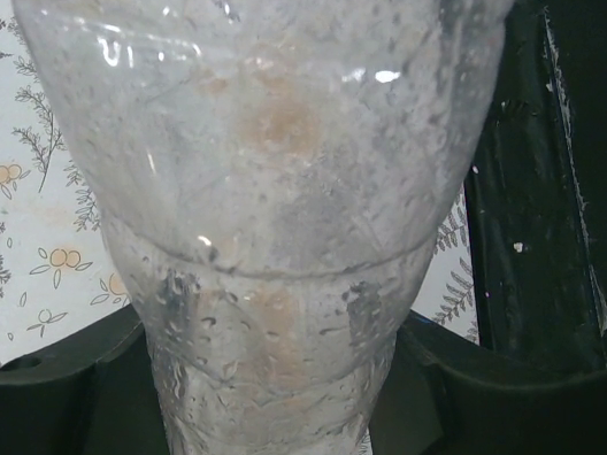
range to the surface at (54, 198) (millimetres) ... 244
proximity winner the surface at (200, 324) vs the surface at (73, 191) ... surface at (200, 324)
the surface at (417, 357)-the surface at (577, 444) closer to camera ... surface at (577, 444)
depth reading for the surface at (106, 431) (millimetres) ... 75
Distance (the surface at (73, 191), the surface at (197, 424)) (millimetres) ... 206
